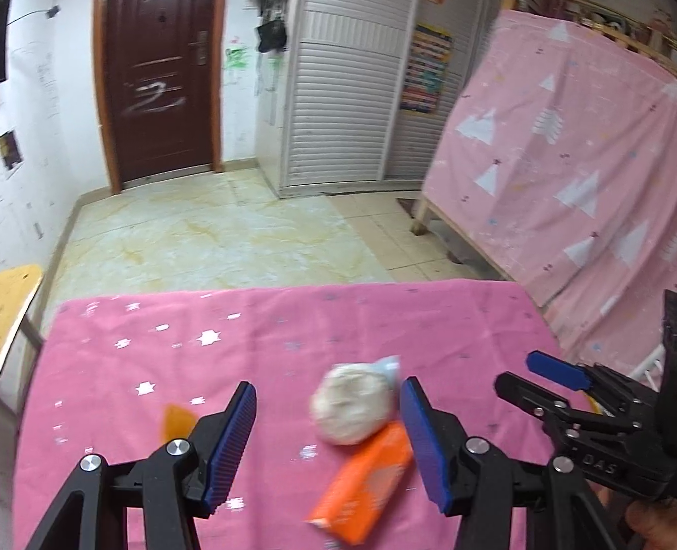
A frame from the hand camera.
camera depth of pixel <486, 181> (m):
1.33
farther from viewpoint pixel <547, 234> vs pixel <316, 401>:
pixel <547, 234>
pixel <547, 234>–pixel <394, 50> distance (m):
1.40
